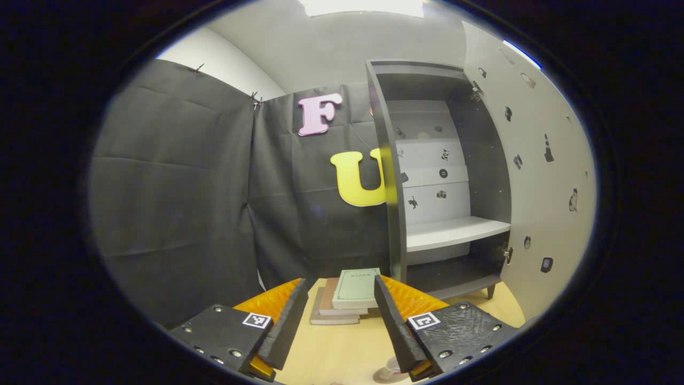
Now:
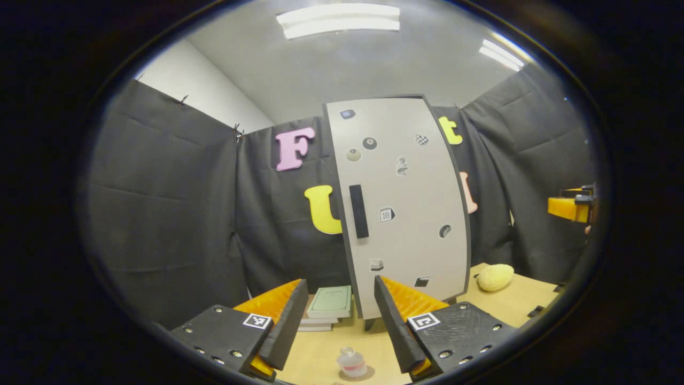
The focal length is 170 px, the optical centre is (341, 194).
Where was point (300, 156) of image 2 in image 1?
[325, 121]
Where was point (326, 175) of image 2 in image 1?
[355, 141]
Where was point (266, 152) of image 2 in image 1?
[287, 117]
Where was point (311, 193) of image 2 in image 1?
[338, 159]
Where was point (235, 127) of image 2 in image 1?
[252, 95]
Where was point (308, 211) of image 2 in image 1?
[334, 179]
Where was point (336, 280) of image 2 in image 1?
[363, 261]
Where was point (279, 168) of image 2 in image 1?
[301, 132]
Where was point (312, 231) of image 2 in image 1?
[338, 202]
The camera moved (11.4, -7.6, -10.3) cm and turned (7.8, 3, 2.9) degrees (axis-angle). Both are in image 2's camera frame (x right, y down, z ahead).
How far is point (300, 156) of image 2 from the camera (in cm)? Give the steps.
Match in image 1: (325, 121)
Lens distortion: too large to triangulate
Estimated depth ≈ 112.9 cm
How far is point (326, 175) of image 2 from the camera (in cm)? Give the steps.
Match in image 1: (355, 141)
Lens distortion: too large to triangulate
Estimated depth ≈ 105.8 cm
